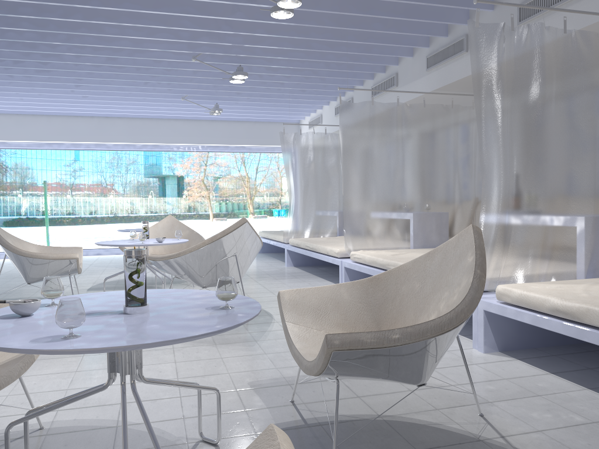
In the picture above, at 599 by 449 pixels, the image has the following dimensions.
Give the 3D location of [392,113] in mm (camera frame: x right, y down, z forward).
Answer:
(932, -1108, 5185)

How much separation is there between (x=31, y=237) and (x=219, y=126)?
4.51 meters

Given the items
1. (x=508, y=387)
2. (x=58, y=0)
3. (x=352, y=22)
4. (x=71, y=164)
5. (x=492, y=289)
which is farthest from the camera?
(x=71, y=164)

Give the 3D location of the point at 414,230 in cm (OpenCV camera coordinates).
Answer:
(117, 6, 527)

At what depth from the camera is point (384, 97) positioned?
6403 mm

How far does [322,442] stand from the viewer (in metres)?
1.84

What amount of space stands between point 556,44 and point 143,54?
4.15 m

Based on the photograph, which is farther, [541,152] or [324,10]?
[324,10]

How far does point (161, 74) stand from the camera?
6.32 m

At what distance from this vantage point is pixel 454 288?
188 centimetres

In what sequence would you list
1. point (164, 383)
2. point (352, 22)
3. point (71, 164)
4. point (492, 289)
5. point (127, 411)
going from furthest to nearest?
point (71, 164)
point (352, 22)
point (492, 289)
point (127, 411)
point (164, 383)

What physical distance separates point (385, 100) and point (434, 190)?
5.27 feet

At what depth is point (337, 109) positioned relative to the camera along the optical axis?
26.1ft

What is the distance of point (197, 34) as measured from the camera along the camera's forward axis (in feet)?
16.6

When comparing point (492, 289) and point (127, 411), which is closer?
point (127, 411)

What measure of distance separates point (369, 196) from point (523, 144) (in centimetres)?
222

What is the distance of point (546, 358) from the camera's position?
110 inches

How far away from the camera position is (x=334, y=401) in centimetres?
222

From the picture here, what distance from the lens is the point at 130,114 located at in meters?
9.21

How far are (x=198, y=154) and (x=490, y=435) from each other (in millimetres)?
10156

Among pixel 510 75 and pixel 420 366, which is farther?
pixel 510 75

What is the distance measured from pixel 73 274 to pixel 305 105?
521 cm

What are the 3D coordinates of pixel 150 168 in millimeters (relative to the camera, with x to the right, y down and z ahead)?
(-3188, -1192, 11066)
